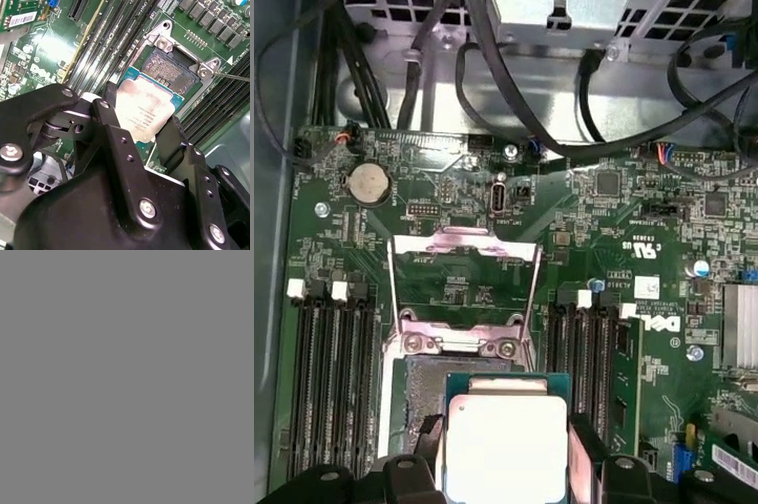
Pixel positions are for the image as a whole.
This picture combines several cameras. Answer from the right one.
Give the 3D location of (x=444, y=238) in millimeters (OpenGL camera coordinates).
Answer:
(-24, 5, -163)

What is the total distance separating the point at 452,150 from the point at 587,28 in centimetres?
9.6

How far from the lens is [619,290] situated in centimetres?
22.0

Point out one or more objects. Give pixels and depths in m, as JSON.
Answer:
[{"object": "open motherboard socket", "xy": [423, 383], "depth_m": 0.204}, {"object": "cpu", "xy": [506, 442], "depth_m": 0.147}]

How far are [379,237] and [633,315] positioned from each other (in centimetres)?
13.1

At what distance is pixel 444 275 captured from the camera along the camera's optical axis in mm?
212

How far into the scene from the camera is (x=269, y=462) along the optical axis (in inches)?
7.77

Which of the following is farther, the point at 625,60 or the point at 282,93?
the point at 625,60

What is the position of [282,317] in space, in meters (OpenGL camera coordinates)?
(-0.112, -0.033, -0.201)

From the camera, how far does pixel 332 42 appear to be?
0.230 m

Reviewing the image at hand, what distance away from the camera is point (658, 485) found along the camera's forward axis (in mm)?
106

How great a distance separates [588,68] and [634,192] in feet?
0.244

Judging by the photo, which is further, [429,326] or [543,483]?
[429,326]

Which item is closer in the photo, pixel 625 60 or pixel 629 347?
pixel 629 347

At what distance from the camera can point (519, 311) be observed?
8.43 inches

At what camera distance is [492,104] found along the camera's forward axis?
235 mm

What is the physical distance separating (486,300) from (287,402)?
112mm

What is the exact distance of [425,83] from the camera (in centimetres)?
23.4
